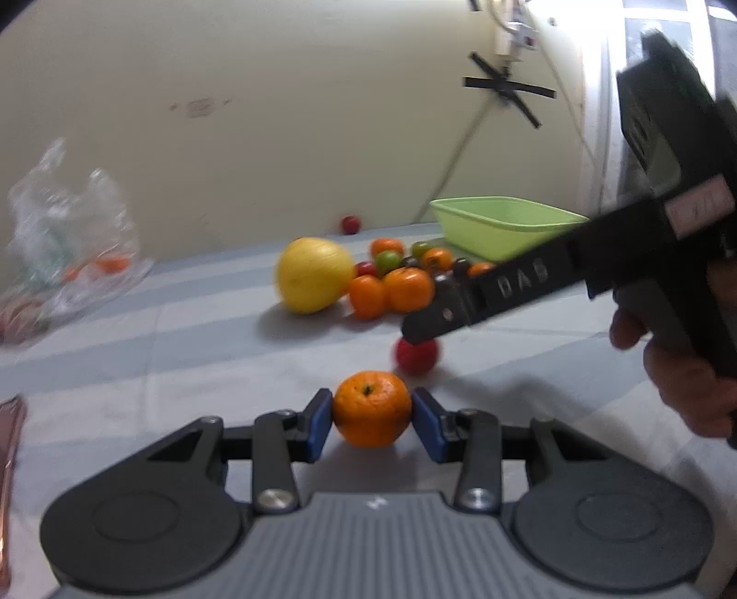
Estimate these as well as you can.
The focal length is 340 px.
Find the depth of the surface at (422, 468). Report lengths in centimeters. Approximately 15.5 centimeters.
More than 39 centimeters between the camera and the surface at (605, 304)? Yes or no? no
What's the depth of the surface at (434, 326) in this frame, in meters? It's roughly 0.159 meters from the lens.
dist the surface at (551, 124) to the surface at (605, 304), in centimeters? Just about 48.9 centimeters.
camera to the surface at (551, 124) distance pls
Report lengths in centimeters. The depth is 55.9 centimeters.
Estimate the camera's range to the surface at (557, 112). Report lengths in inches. Roughly 21.6 inches from the viewpoint.
